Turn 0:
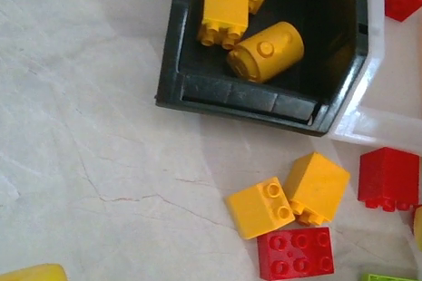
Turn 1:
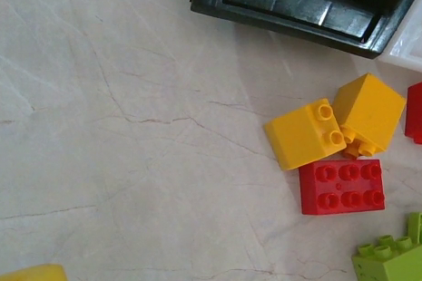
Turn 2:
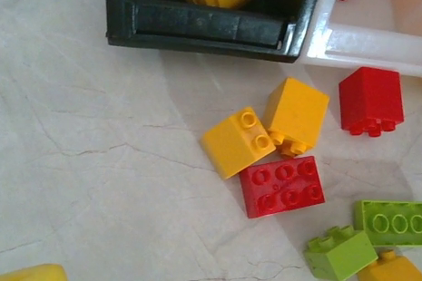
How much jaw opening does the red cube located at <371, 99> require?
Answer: 0.044 m.
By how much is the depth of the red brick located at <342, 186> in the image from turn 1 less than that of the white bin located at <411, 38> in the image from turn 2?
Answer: 0.038 m.
